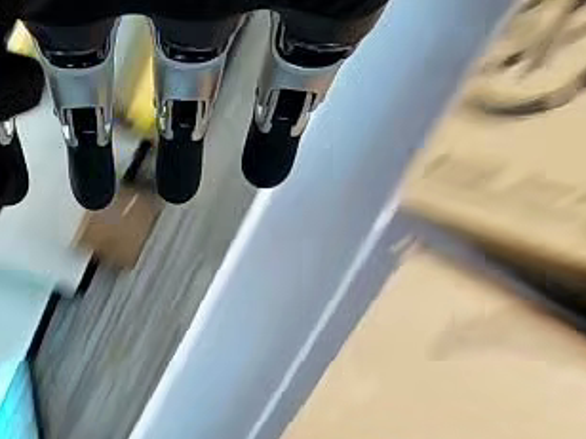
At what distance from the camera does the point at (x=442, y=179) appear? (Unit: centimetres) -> About 30.0 centimetres from the camera.
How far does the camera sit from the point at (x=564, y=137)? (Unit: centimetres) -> I'd estimate 26.1 centimetres.
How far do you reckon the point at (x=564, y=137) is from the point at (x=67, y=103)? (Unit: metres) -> About 0.190 metres apart.
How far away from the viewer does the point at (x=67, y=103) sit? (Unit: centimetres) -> 15.2 centimetres from the camera.
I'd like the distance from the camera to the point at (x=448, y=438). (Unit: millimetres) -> I'd say 274 millimetres.
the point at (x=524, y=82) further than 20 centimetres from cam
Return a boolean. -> True
